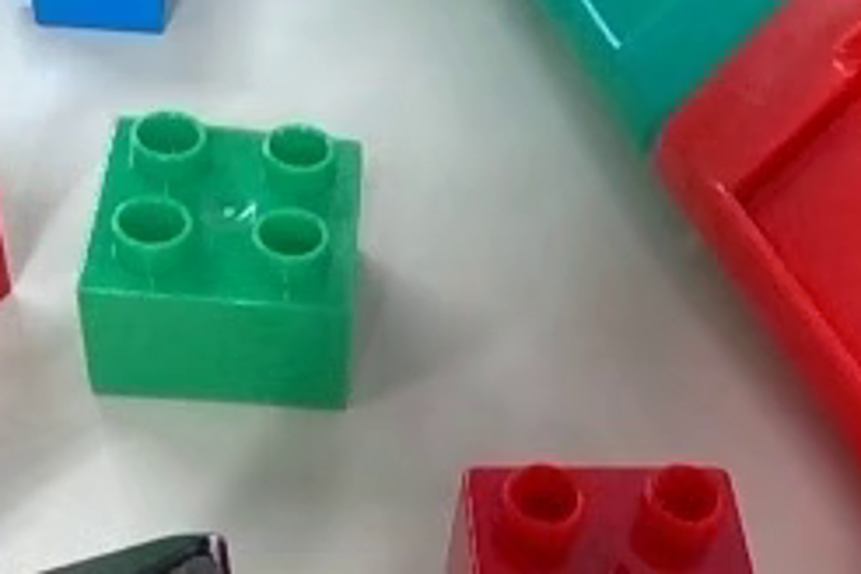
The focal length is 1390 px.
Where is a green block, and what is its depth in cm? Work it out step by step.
Position in the image: (222, 257)
Edge pixels: (87, 249), (359, 268)
Size in the image = √((359 - 87)² + (268 - 249)²) = 273 px
Actual size ≈ 3.2 cm
Distance from the camera = focal length × actual size / size in the image = 1390 × 3.2 / 273 = 16.3 cm
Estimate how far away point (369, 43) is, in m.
0.230
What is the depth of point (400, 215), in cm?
20.7
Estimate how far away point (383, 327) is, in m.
0.194
